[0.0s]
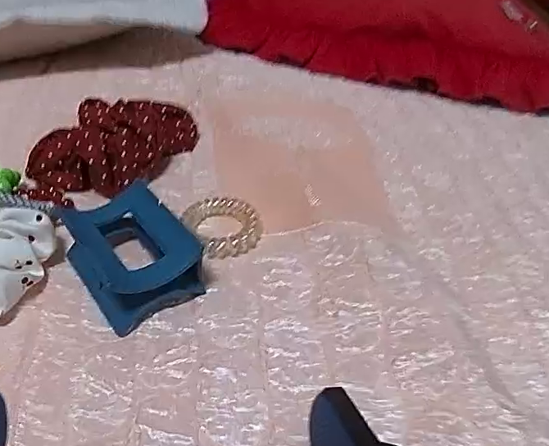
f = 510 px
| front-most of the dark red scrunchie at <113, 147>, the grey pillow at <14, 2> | The dark red scrunchie. |
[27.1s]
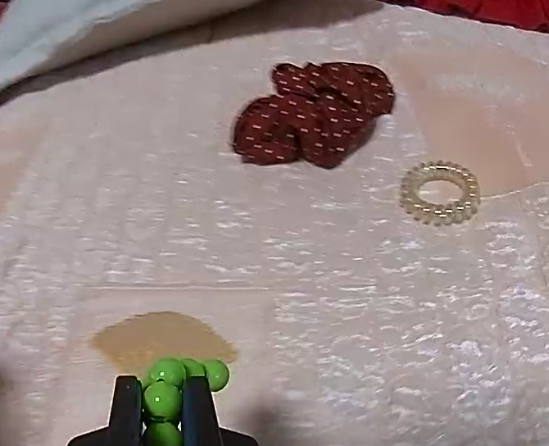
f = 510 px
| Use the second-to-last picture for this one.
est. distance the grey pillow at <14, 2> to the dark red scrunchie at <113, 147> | 21 cm. |
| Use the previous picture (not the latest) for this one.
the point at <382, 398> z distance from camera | 19 cm. |
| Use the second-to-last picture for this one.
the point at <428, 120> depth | 36 cm. |
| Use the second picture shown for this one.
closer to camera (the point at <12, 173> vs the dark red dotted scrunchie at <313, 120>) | The dark red dotted scrunchie at <313, 120>. |
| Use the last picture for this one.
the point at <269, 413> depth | 19 cm. |
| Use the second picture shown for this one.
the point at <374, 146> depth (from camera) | 29 cm. |
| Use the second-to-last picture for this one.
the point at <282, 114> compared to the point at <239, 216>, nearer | The point at <239, 216>. |
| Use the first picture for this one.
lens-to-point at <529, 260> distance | 25 cm. |
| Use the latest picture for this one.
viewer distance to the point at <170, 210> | 29 cm. |
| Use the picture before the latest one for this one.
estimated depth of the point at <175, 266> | 21 cm. |
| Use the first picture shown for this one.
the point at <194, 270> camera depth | 23 cm. |
